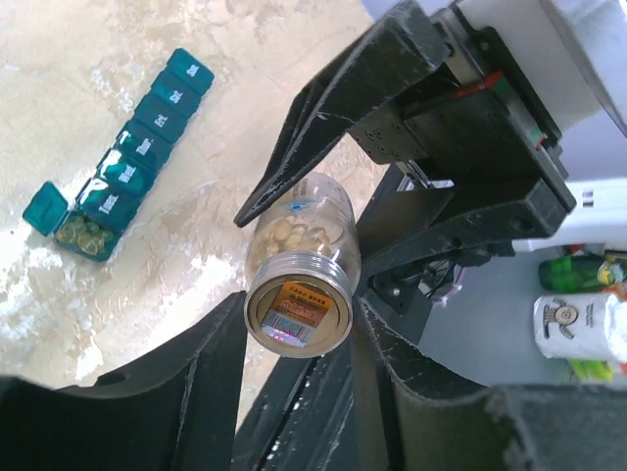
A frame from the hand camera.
Straight-line distance, the pill organiser at [126, 162] to pixel [368, 86] (inches)?
approx. 9.3 inches
Checking: how far is the pill organiser at [126, 162] from my camera right now (inches)?
approx. 11.8 inches
Is pixel [213, 381] or pixel [324, 26] the nearer one?
pixel [213, 381]
Does pixel [368, 86] appear deeper in the image than pixel [462, 176]? Return a boolean.
false
Need to know if pixel [163, 279] is further from the camera than pixel [24, 278]. Return a boolean.
true
Need depth of pixel [208, 368] from the camera. Report lengths in inches.
approx. 3.1 inches
